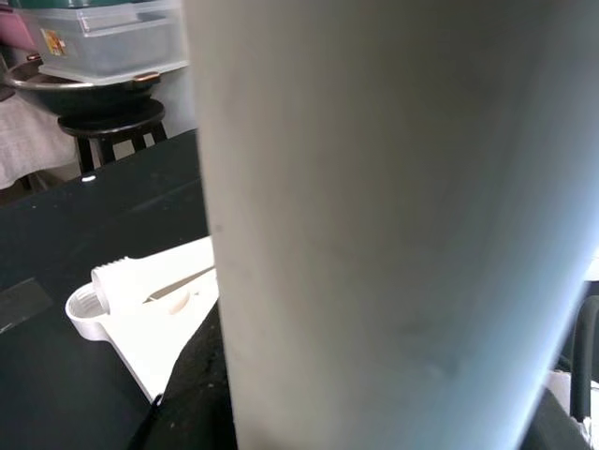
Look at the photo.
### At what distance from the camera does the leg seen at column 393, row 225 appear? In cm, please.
4.8 cm

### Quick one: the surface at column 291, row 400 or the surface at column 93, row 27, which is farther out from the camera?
The surface at column 93, row 27

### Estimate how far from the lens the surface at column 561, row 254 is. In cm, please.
5.0 cm

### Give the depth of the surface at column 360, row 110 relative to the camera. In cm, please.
4.4 cm

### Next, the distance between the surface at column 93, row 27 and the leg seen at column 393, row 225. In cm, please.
80.5 cm

